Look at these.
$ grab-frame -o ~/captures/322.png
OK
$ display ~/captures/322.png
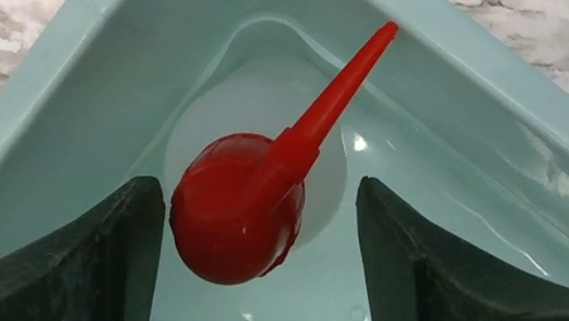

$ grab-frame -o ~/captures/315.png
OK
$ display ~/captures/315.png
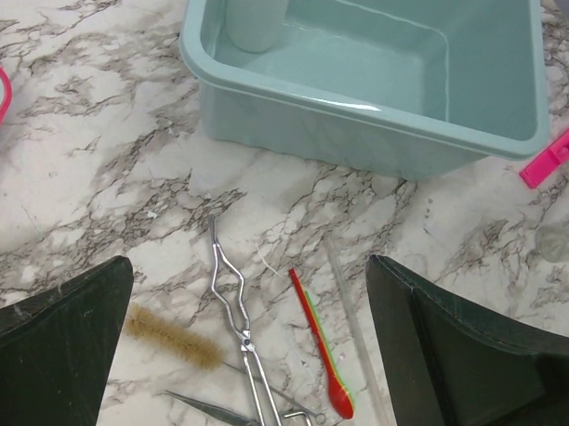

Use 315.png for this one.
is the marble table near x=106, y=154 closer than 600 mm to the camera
Yes
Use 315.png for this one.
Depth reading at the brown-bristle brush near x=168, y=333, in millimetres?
The estimated depth of the brown-bristle brush near x=168, y=333 from the camera is 333 mm.
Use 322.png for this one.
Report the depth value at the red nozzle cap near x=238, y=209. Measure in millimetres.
The red nozzle cap near x=238, y=209 lies at roughly 125 mm from the camera.
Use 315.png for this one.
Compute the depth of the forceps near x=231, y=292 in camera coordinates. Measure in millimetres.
In camera coordinates, the forceps near x=231, y=292 has a depth of 371 mm.
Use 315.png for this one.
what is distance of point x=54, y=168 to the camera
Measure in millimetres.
The distance between the lens and point x=54, y=168 is 356 mm.
